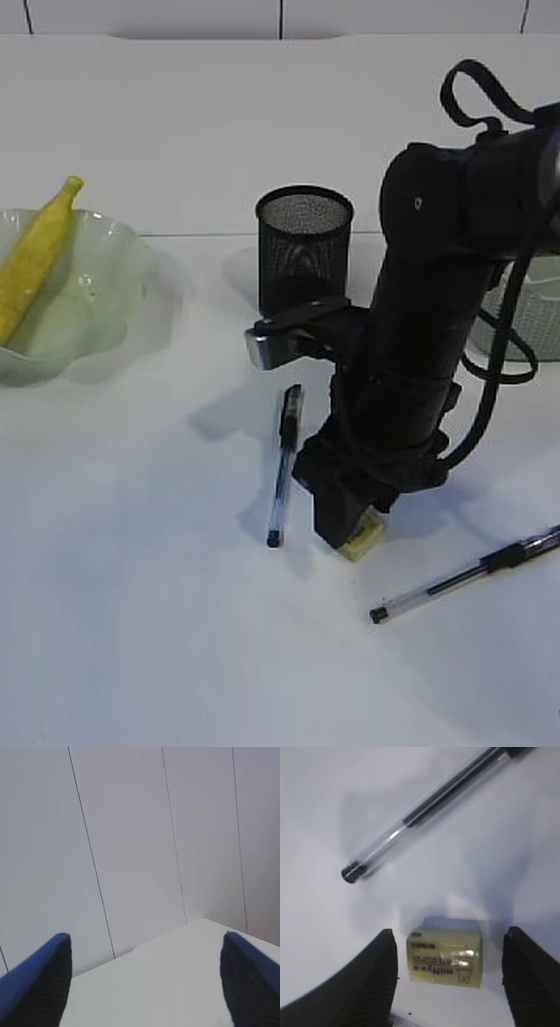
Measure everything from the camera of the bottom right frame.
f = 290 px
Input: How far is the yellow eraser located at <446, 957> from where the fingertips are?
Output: 9 millimeters
